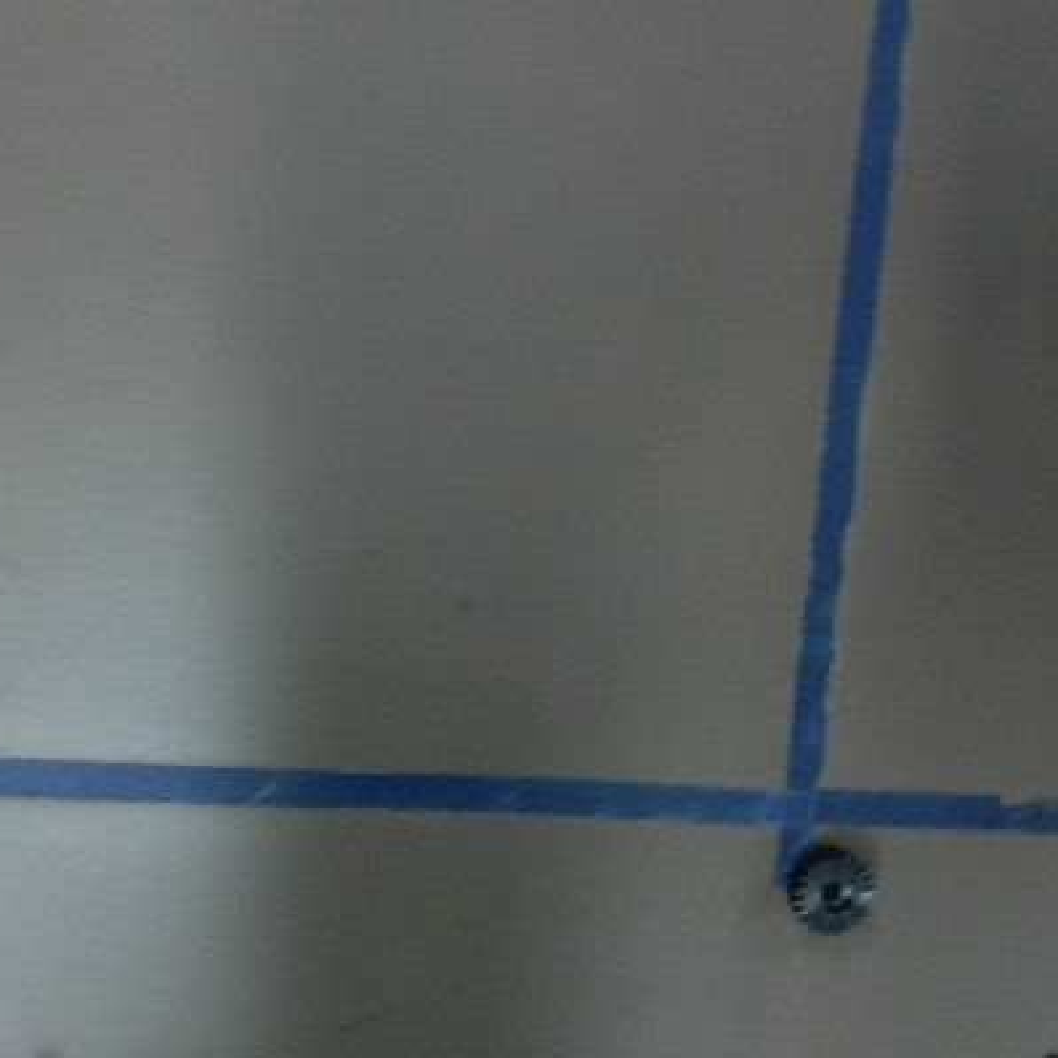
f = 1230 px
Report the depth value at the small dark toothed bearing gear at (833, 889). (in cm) roughly 32.5 cm
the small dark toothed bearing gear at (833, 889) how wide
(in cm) roughly 2.2 cm
